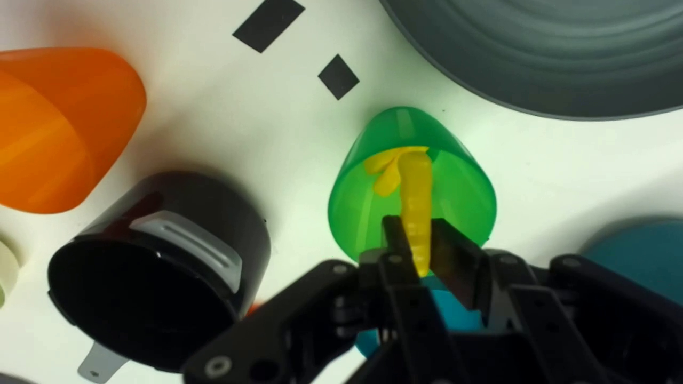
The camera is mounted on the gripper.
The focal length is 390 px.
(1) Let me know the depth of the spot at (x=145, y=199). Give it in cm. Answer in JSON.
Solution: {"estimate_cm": 23.1}
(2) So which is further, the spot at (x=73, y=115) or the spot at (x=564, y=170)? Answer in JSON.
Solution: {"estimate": "spot at (x=564, y=170)"}
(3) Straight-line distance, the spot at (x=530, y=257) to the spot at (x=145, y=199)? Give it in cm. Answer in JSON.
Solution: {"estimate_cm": 26.8}
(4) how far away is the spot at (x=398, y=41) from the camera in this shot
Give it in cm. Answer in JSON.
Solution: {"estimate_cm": 21.7}
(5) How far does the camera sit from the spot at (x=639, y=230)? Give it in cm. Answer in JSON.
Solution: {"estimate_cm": 26.1}
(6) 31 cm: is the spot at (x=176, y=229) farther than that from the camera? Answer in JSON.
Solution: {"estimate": false}
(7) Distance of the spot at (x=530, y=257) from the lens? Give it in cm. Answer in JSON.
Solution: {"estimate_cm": 29.3}
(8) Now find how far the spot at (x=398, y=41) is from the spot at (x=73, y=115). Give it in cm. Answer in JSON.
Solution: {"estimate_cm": 16.4}
